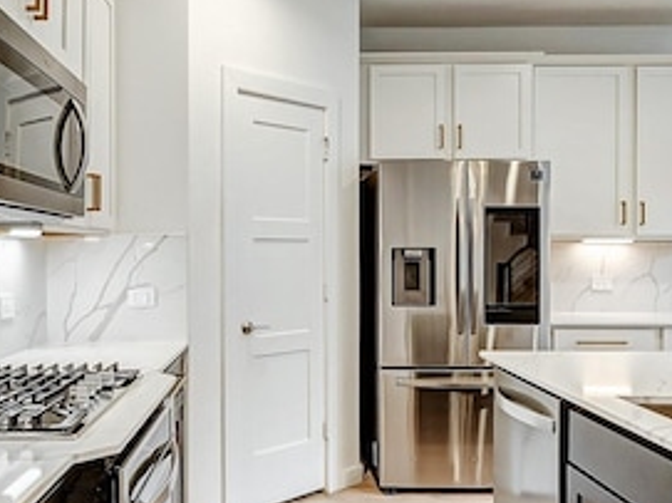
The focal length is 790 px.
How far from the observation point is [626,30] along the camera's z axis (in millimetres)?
5214

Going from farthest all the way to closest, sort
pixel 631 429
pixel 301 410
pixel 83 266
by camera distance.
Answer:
pixel 301 410
pixel 83 266
pixel 631 429

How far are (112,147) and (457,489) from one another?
2.51m

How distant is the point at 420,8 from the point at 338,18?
0.71 metres

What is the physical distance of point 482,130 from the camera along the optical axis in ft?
15.3

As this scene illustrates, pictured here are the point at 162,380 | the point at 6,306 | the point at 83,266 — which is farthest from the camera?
the point at 83,266

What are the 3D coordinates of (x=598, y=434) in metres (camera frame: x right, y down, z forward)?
(0.65, 0.46, 2.01)

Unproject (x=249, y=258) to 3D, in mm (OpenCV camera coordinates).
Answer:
(-417, 39, 3705)

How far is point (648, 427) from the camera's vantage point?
1.73m

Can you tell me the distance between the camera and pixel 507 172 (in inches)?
168

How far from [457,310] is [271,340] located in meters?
1.05

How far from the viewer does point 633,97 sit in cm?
485

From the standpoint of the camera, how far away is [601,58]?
190 inches

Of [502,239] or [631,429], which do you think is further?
[502,239]

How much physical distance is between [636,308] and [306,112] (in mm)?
2540

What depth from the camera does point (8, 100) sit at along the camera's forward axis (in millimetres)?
1628

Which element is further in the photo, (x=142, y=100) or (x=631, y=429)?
(x=142, y=100)

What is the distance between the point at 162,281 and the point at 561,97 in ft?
9.00

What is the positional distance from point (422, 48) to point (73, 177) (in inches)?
135

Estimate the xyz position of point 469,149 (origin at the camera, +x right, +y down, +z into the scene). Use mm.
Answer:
(764, -583, 4651)

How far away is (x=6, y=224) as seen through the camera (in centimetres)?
202

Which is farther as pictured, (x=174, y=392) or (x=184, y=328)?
(x=184, y=328)

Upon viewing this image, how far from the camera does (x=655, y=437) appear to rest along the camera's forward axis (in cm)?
167
